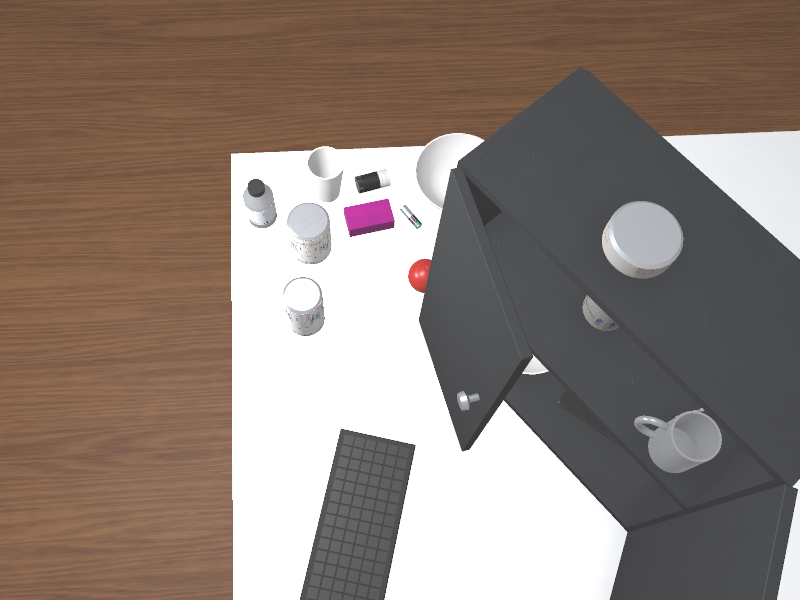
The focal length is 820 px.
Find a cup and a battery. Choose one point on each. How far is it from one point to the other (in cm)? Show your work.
Cup: at (325, 167), depth ≈ 152.1 cm
Battery: at (372, 181), depth ≈ 153.3 cm
Gap across the image ≈ 9.0 cm
Depth gap = 153.3 − 152.1 = 1.2 cm
Total distance = √(gap across the image² + depth gap²) = √(9.0² + 1.2²) = 9.1 cm
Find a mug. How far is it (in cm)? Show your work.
Location: (688, 438)
Edges: (648, 445), (721, 438)
Span in pixels = √((721 − 648)² + (445 − 438)²) = 73 px
True span ≈ 9.5 cm
Distance from the camera = focal length × true span / span in pixels = 820 × 9.5 / 73 = 106.7 cm
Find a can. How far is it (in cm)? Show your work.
Location: (304, 306)
Edges: (285, 310), (322, 302)
Span in pixels = √((322 − 285)² + (310 − 302)²) = 38 px
True span ≈ 6.2 cm
Distance from the camera = focal length × true span / span in pixels = 820 × 6.2 / 38 = 133.8 cm
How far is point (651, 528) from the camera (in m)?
1.235
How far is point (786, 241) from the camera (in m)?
1.567
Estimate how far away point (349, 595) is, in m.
1.284
